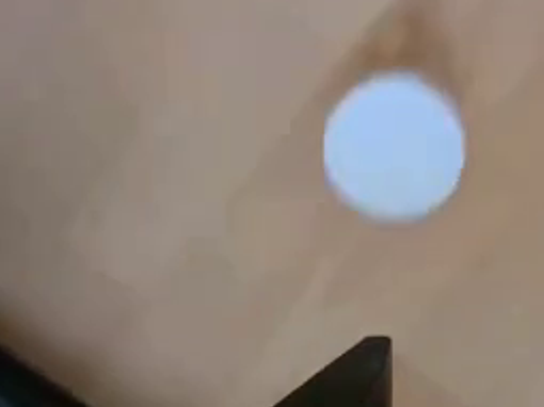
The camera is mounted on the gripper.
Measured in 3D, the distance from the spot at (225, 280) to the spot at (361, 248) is 61 mm.
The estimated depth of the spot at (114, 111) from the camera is 302 mm.
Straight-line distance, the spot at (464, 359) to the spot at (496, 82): 122 mm.
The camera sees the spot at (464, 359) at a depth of 296 mm.
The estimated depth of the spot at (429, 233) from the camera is 287 mm.
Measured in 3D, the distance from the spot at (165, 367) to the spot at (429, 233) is 133 mm.
